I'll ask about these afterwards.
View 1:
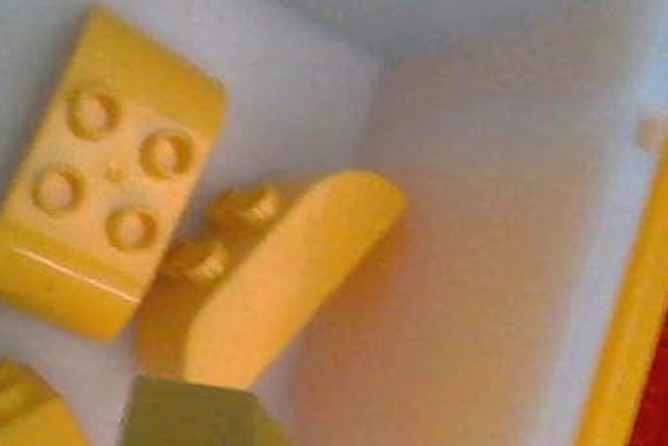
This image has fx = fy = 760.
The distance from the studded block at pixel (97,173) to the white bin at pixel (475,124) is 0.075 metres.
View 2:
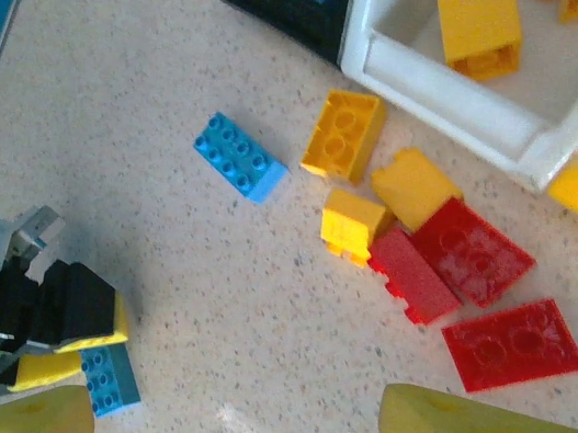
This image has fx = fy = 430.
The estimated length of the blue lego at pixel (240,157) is 0.067 metres.
